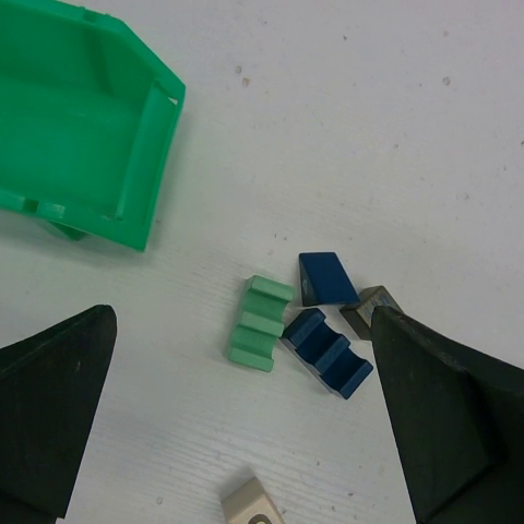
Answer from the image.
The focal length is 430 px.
1. Say someone nudges the green plastic bin seen at (152, 164) straight toward the middle of the picture. Would it slide right or left?
Right.
2. Suppose the green plastic bin seen at (152, 164) gets bumped rightward in the photo. Does that move it toward the centre?
Yes.
